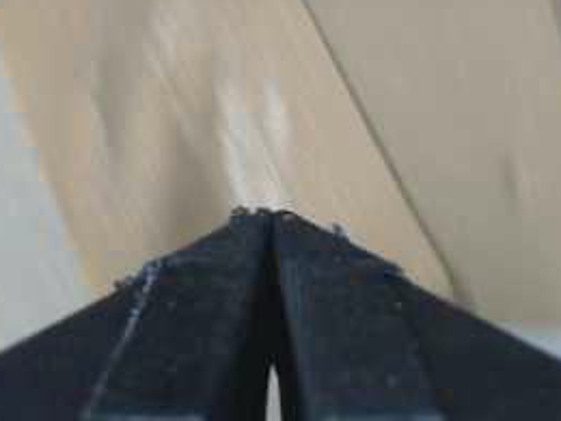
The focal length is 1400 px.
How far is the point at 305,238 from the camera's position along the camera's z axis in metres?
0.143

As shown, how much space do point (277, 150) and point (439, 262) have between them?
0.095 ft

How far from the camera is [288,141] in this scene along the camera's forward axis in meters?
0.209

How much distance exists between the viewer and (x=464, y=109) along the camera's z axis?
0.220 m

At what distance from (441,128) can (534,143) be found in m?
0.015

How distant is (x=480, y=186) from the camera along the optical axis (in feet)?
0.696

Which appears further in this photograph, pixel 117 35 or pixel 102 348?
pixel 117 35

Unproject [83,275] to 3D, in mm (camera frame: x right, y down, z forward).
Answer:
(-28, 9, 196)

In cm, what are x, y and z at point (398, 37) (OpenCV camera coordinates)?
(1.9, -2.8, 22.5)

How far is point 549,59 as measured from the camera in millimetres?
229

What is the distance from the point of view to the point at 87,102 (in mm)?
211

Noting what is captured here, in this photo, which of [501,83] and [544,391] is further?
[501,83]

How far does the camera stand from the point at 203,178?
20.4 centimetres

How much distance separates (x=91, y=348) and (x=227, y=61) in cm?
10.7

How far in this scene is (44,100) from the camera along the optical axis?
212 mm

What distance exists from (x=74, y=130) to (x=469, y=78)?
63 mm

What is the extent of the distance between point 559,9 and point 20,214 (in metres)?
0.097

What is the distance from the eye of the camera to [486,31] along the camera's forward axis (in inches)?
9.03

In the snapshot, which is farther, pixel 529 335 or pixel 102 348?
pixel 529 335

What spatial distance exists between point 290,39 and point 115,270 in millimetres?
48

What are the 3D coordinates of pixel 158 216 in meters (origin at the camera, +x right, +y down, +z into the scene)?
(-0.017, 0.001, 0.200)
